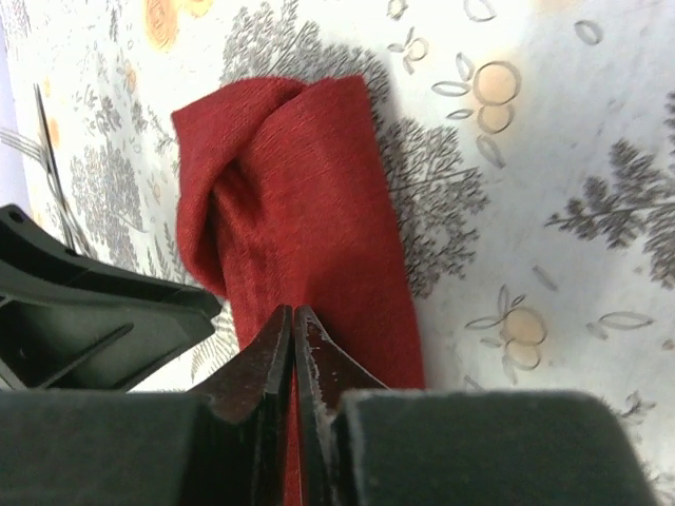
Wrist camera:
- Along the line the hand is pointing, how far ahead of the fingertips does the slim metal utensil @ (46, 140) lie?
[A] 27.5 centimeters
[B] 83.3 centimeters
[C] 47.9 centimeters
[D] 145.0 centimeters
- [A]
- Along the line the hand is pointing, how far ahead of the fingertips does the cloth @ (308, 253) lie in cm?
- 1.2 centimeters
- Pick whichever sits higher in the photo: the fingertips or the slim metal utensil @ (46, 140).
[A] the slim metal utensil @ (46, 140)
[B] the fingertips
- [A]
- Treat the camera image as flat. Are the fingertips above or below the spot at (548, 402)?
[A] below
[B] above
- [B]
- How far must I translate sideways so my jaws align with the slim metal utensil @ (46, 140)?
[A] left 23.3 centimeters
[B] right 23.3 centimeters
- [A]
